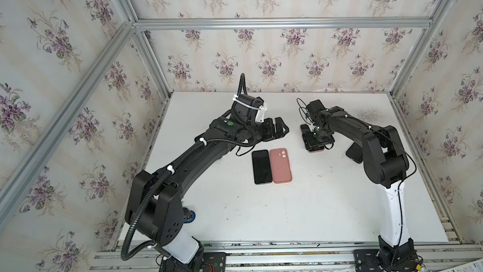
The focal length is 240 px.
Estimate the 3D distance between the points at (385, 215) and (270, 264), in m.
0.387
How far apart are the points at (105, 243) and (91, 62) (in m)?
0.600
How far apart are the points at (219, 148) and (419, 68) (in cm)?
101.5
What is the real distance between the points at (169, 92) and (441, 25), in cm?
127.4
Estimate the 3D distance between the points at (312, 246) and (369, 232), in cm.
19.5
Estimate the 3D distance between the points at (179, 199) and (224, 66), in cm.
84.8
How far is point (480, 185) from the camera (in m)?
0.793
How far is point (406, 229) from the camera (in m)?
0.646
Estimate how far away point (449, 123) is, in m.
0.923
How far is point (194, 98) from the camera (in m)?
1.247
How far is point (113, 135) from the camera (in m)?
0.877
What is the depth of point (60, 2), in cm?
65.6
